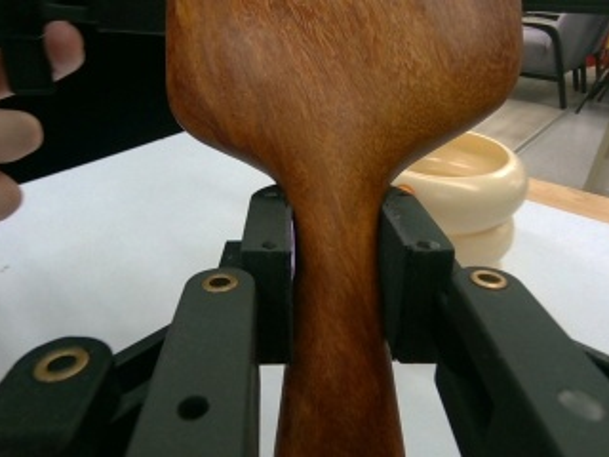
### Depth to point <31, 238>, please.
(1) 696 mm
(2) 357 mm
(3) 1358 mm
2

### Depth-wise, point <257, 69> or point <444, 427>: which comes first?
(1) point <257, 69>
(2) point <444, 427>
1

### Pick the nearer of point <137, 393> and point <398, 379>.
(1) point <398, 379>
(2) point <137, 393>
2

### the depth at point <113, 212>?
(1) 656 mm
(2) 394 mm
2

### Let me know the depth of point <438, 189>.
(1) 111 mm
(2) 58 mm
(3) 215 mm
(4) 416 mm
3

